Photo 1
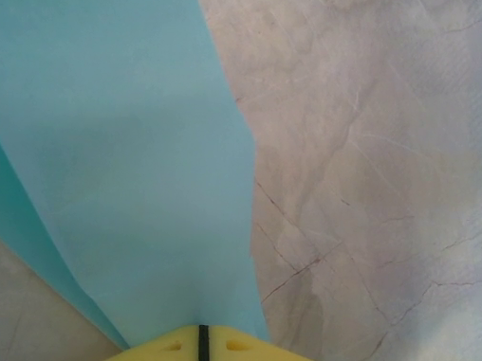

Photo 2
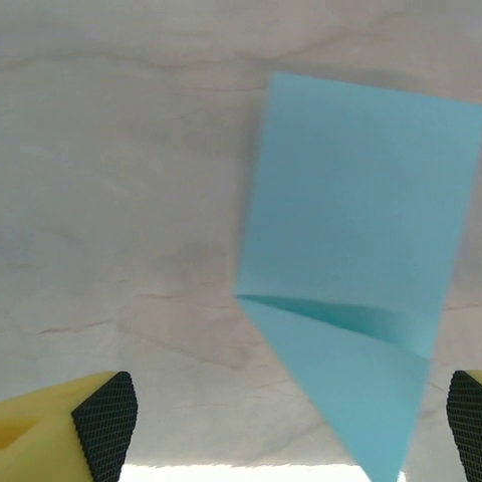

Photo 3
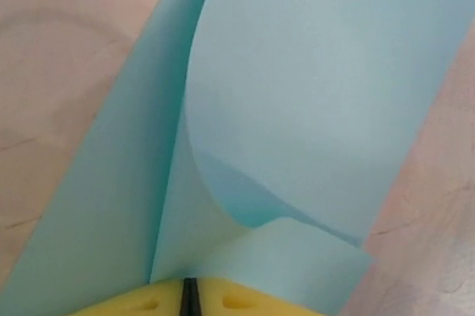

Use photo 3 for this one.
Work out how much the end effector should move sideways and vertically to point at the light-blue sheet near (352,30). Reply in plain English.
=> 3.7 centimeters to the right and 4.2 centimeters up in the tool frame.
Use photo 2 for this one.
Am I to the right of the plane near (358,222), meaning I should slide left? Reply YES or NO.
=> NO
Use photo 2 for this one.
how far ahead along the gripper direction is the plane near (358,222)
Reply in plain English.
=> 11.2 centimeters.
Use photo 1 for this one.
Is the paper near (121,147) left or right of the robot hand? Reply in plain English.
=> I'm going with left.
